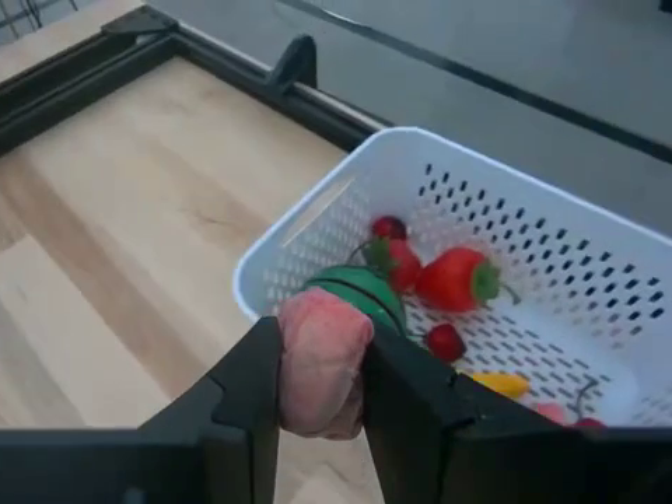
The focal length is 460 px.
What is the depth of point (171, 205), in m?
0.353
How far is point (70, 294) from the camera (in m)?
0.312
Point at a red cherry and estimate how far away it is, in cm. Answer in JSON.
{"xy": [444, 342], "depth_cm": 25.5}
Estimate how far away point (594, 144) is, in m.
1.536
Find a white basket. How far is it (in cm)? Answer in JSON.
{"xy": [612, 322], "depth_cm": 24.9}
